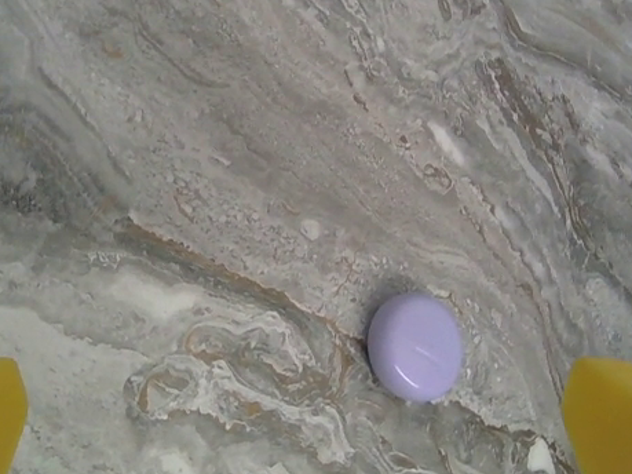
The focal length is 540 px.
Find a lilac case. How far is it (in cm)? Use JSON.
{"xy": [416, 345], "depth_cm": 24.8}
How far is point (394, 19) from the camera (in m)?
0.332
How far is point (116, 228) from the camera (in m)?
0.216
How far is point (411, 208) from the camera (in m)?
0.295
